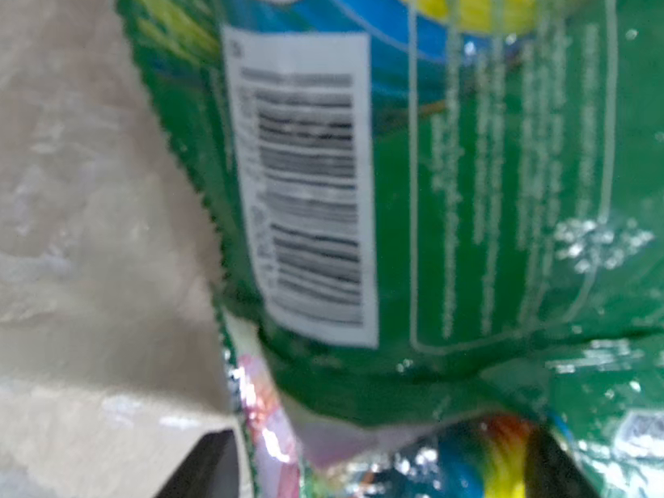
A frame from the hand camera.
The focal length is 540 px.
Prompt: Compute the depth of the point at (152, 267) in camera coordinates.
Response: 9.4 centimeters.

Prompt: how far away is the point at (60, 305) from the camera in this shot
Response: 9.7 centimeters.

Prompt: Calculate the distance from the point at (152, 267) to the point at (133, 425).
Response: 3.3 centimeters.

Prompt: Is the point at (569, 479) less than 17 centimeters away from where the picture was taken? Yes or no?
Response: Yes.

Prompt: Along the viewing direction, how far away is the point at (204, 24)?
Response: 6.0 centimeters.

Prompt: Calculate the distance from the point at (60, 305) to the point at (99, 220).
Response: 1.7 centimeters.

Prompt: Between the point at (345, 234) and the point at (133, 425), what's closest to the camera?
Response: The point at (345, 234).

